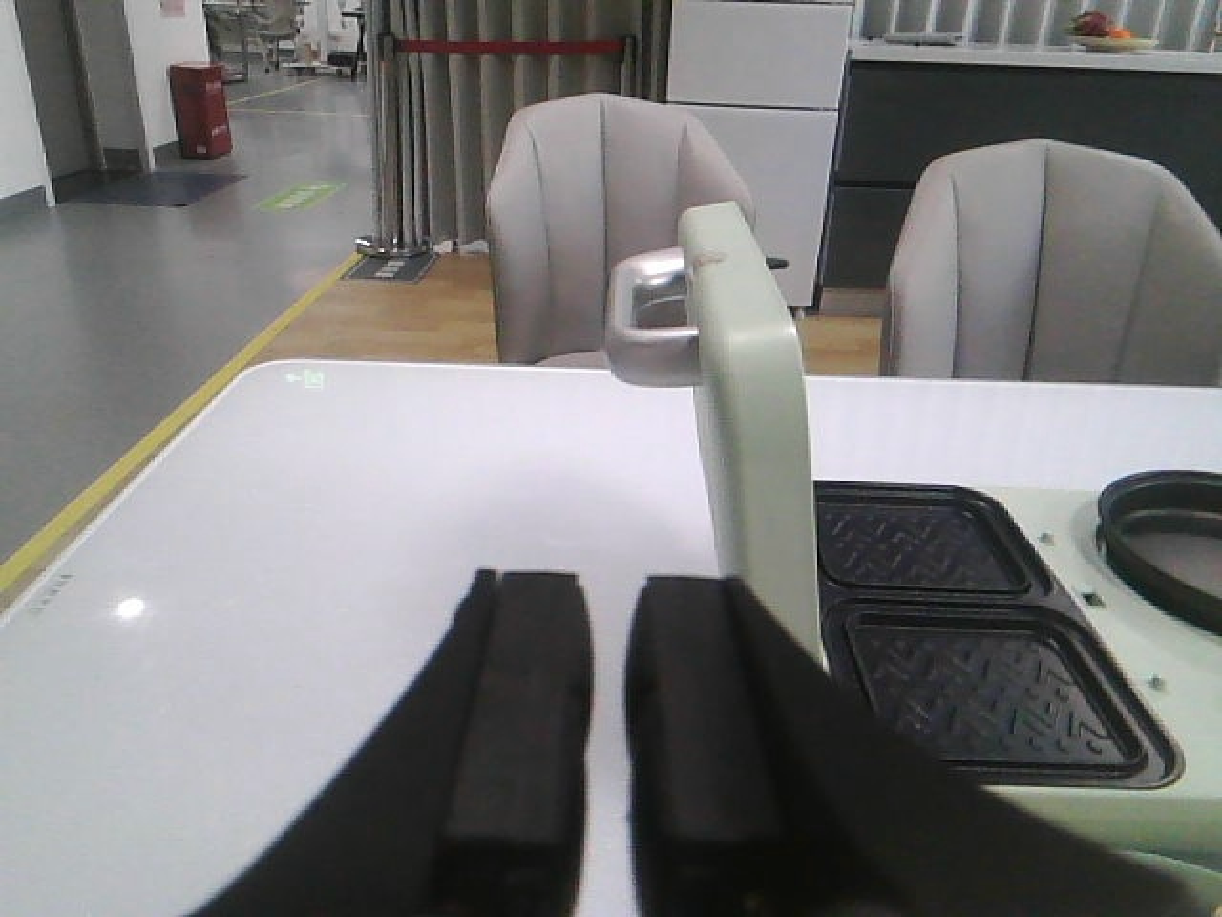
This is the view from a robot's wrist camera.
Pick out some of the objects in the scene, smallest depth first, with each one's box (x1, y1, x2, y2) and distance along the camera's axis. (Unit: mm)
round black pan: [1098, 470, 1222, 634]; 557 mm
beige chair: [882, 139, 1222, 386]; 1357 mm
beige chair: [487, 94, 754, 365]; 1697 mm

